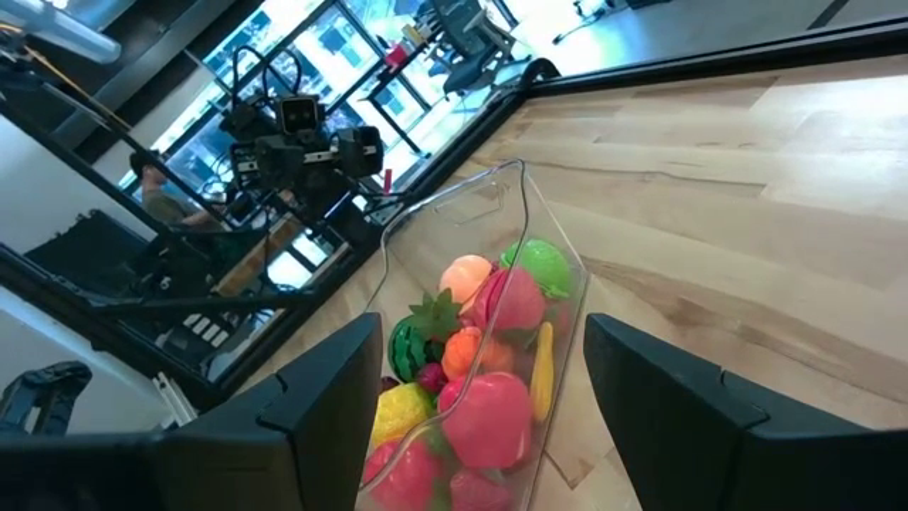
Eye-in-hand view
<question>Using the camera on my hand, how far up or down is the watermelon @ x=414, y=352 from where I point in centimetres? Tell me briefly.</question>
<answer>Nudge it 12.8 cm down.</answer>
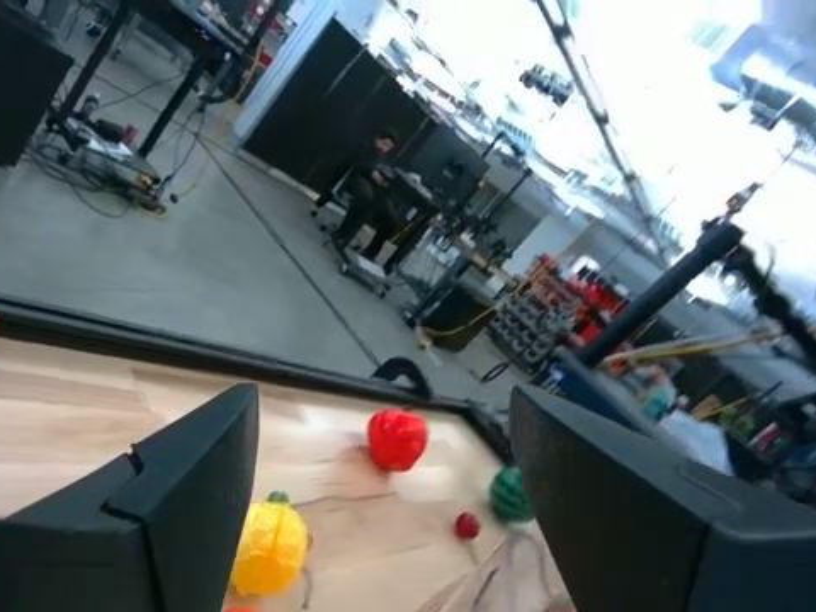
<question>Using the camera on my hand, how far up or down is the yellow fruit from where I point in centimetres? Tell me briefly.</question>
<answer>Nudge it 15.3 cm down.</answer>
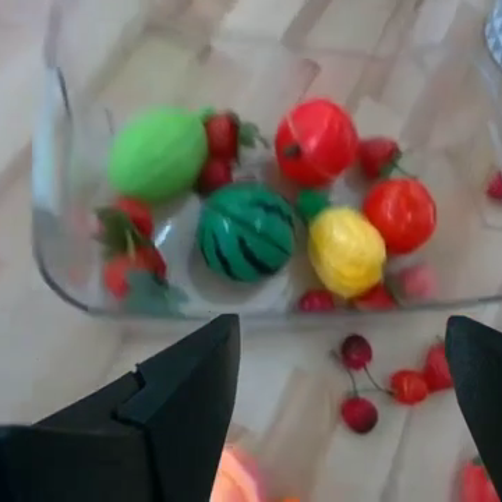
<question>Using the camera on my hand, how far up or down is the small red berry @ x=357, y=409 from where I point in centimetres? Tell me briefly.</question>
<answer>Nudge it 13.3 cm down.</answer>
